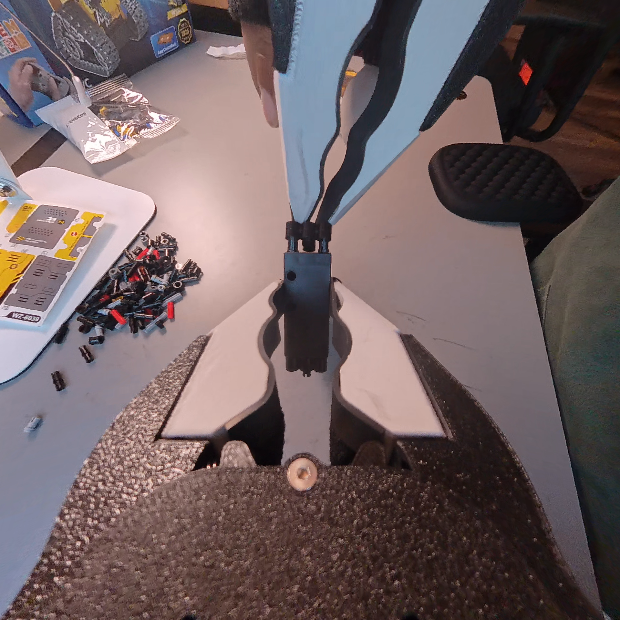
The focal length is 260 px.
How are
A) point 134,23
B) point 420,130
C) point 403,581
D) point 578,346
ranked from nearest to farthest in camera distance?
point 403,581
point 420,130
point 578,346
point 134,23

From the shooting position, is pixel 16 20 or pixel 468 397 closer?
pixel 468 397

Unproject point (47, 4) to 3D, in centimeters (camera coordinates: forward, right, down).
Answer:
(29.8, -30.1, -35.1)

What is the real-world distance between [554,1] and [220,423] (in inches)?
53.45

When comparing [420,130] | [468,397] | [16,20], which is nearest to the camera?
[468,397]

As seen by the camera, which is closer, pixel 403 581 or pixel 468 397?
pixel 403 581

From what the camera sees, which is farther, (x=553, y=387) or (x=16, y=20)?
(x=16, y=20)

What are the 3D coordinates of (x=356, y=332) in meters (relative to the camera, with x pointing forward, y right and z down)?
(0.097, 0.017, 0.008)

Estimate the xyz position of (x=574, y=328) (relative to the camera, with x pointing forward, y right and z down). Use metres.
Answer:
(0.215, 0.219, 0.016)

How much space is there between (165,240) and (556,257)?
400 mm

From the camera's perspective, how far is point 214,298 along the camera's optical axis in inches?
9.83

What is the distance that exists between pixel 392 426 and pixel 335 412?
0.063ft

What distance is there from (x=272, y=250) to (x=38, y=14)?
15.13 inches

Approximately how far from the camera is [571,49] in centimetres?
76.4

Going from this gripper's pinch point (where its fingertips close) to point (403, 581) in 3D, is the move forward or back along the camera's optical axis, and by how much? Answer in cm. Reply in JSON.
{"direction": "back", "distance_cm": 11.3}

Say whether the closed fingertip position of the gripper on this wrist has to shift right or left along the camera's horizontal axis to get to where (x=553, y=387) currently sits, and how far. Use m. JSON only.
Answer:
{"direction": "right", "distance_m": 0.214}

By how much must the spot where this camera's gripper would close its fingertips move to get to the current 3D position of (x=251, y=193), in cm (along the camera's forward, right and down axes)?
(16.1, -7.0, -12.6)

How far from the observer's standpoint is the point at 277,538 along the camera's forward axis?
0.143ft

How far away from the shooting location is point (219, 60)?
445mm

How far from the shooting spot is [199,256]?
0.270m

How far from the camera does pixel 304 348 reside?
138mm

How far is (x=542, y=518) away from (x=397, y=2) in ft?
0.493

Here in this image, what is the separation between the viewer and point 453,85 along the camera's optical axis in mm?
101

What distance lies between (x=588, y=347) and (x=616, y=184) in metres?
0.148

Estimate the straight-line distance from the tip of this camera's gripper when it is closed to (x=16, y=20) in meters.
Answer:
0.462

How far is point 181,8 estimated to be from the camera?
42.1cm

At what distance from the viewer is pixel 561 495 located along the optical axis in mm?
193
